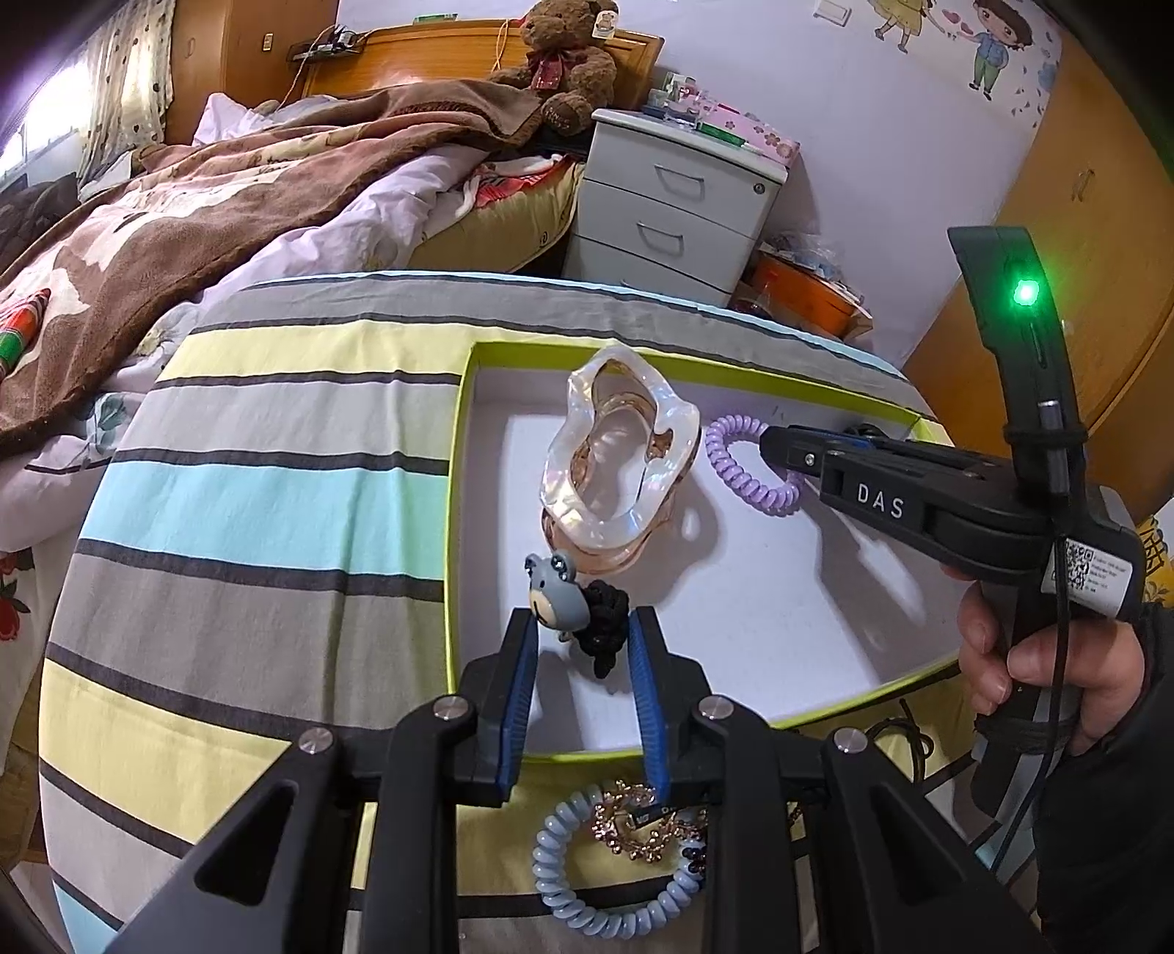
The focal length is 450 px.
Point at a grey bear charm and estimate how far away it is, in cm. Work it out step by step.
Location: (580, 602)
Opposite edges: (537, 555), (571, 633)
Span in the image = √((571 - 537)² + (633 - 555)²) = 85 px
Actual span ≈ 2.3 cm
Distance = focal length · actual span / span in the image = 450 · 2.3 / 85 = 12.2 cm
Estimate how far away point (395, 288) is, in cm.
23.5
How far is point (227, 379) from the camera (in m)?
0.171
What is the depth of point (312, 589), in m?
0.129
